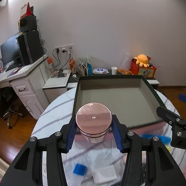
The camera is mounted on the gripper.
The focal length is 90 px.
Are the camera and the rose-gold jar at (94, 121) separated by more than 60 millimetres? yep
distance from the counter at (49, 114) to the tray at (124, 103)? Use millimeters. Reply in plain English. 267 millimetres
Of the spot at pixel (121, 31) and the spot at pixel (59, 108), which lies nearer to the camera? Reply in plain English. The nearer one is the spot at pixel (59, 108).
